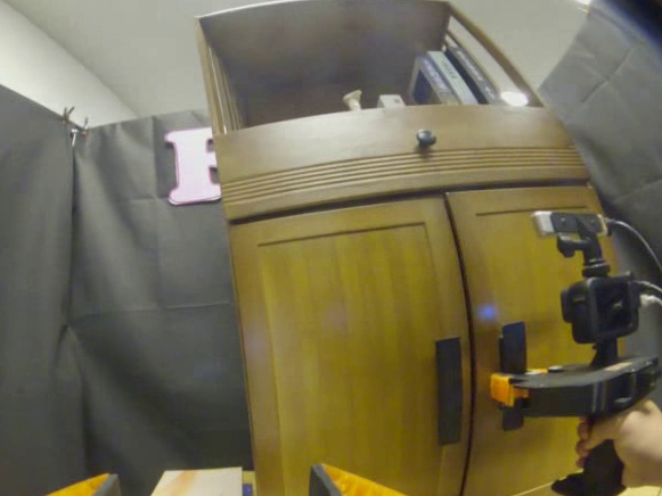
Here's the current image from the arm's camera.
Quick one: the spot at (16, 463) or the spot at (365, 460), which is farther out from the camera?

spot at (16, 463)

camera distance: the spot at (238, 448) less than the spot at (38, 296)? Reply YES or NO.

NO

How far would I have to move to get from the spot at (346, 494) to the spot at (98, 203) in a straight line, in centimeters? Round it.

131

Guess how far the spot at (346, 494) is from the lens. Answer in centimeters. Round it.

12

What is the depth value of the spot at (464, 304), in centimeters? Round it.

46

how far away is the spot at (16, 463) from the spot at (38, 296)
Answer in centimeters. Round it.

58

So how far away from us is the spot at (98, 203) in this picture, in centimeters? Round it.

109

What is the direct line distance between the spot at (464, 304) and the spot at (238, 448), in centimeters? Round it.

90

